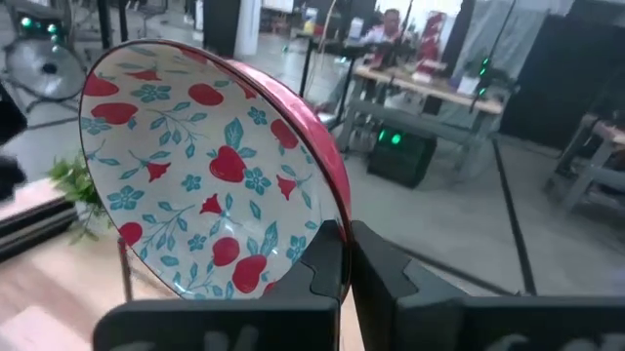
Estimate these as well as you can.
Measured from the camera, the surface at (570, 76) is 3.85 m away.
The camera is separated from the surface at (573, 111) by 3.93 m.
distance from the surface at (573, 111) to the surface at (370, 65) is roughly 2.82 m
